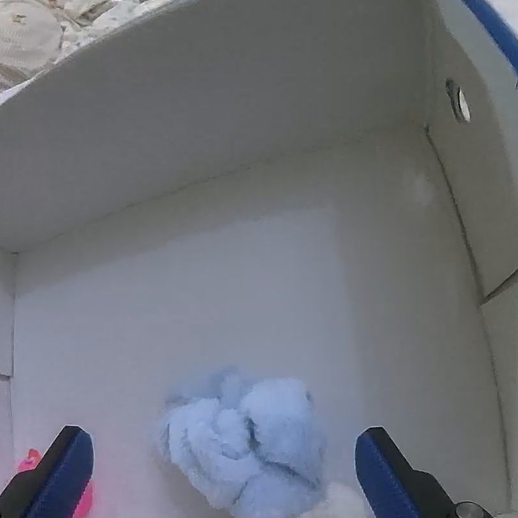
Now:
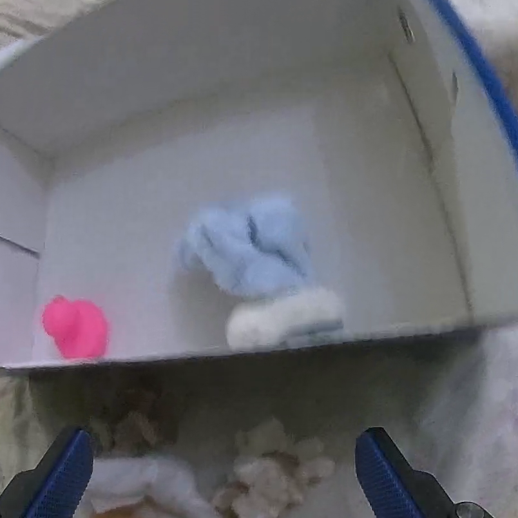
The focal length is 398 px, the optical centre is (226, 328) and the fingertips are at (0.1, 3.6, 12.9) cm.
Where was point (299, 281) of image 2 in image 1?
[310, 500]
